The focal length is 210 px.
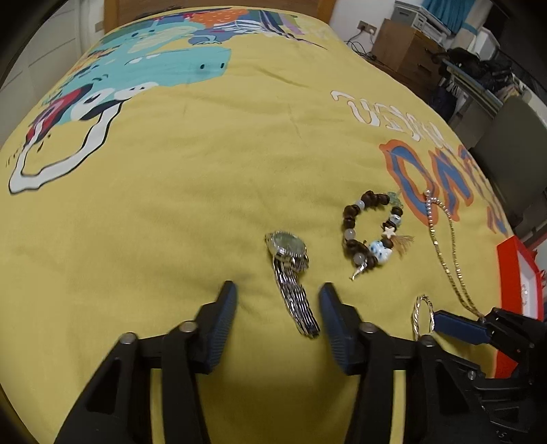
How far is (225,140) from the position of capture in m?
0.157

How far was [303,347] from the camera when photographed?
0.100 m

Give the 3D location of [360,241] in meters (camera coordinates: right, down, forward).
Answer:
(0.055, 0.006, 0.133)

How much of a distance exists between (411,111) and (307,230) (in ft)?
1.378

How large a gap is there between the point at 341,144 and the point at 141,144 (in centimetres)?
18.4

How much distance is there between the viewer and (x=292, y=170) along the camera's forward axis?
153 mm

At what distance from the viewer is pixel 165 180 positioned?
13.1 centimetres

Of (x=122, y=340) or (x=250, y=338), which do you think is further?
(x=250, y=338)

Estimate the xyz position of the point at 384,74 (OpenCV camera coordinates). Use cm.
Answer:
(36.9, -54.9, 50.5)

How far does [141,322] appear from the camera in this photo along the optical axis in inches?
3.51

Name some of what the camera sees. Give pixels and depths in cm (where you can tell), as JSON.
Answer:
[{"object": "red jewelry tray", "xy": [520, 273]}, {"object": "bangle", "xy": [422, 318]}, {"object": "silver watch", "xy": [291, 273], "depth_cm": 11.7}, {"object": "beaded bracelet", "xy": [372, 231]}]

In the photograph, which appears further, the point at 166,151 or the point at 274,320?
the point at 166,151

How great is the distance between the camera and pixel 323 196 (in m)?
0.147

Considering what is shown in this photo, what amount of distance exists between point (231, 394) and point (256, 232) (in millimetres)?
94

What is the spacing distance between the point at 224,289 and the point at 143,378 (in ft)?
0.200

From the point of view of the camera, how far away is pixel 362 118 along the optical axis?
9.02 inches

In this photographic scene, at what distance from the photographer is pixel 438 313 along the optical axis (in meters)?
0.118

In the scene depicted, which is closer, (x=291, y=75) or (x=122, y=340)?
(x=122, y=340)
